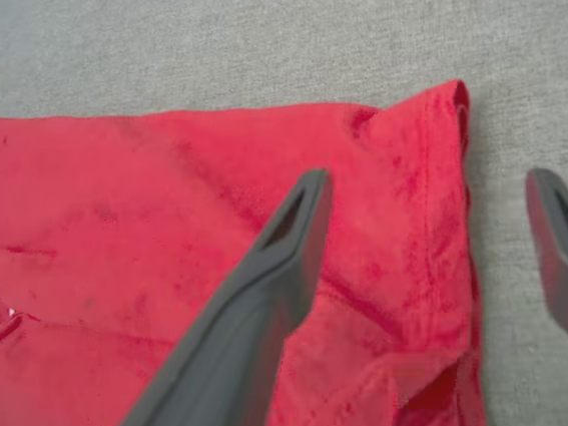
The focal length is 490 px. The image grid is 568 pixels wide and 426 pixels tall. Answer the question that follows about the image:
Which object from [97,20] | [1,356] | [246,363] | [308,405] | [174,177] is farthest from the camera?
[97,20]

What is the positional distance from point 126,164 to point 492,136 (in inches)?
6.21

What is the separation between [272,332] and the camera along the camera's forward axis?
8.2 cm

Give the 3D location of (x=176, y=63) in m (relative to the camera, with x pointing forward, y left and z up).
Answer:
(0.263, 0.053, 0.076)

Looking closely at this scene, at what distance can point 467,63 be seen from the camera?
0.169 meters

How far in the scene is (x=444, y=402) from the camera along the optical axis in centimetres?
14.0

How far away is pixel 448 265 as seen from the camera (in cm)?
14.9

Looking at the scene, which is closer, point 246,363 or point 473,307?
point 246,363

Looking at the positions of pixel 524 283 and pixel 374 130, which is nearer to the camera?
pixel 524 283

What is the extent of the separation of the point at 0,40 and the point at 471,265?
1.241 feet

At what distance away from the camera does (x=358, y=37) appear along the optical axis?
0.664 feet

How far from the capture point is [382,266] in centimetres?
16.6

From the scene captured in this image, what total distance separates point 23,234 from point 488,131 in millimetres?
229

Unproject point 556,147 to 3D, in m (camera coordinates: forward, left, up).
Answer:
(0.144, -0.088, 0.021)

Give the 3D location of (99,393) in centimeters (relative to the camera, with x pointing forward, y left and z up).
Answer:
(22.7, 7.0, -7.0)

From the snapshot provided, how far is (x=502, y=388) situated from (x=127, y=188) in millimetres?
172

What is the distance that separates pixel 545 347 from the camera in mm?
137

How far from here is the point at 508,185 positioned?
15.0cm

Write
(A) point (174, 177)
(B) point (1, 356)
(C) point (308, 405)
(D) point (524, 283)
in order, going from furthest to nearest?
(B) point (1, 356) → (A) point (174, 177) → (C) point (308, 405) → (D) point (524, 283)

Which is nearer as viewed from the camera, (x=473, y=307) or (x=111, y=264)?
(x=473, y=307)

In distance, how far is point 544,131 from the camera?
14.7cm

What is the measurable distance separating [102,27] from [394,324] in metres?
0.258

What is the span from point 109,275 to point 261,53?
0.115 metres
